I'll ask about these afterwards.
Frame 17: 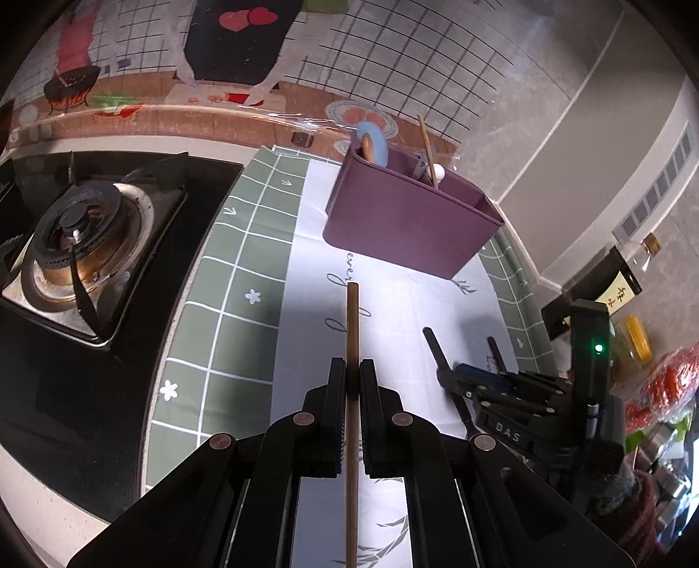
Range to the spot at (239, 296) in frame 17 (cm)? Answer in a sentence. The picture puts the spot at (239, 296) in frame 17 at a depth of 21.2 centimetres.
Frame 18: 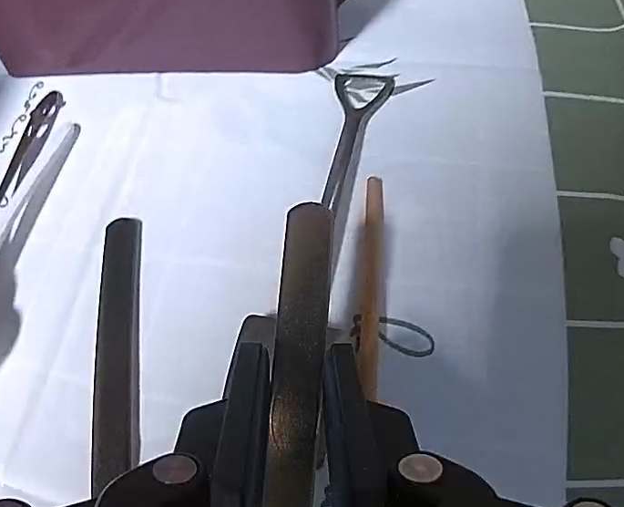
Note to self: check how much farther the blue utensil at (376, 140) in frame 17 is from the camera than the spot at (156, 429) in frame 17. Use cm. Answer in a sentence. The blue utensil at (376, 140) in frame 17 sits deeper in the scene than the spot at (156, 429) in frame 17, by 12.1 centimetres.
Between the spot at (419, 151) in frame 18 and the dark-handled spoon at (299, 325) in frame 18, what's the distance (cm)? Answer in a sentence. Going straight from the spot at (419, 151) in frame 18 to the dark-handled spoon at (299, 325) in frame 18 covers 8.5 centimetres.
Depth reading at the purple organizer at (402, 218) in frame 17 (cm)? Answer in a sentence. The camera is separated from the purple organizer at (402, 218) in frame 17 by 25.9 centimetres.
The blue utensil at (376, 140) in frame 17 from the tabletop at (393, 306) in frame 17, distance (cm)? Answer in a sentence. The straight-line distance between the blue utensil at (376, 140) in frame 17 and the tabletop at (393, 306) in frame 17 is 17.6 centimetres.
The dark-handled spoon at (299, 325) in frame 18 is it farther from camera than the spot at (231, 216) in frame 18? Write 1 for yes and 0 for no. 0
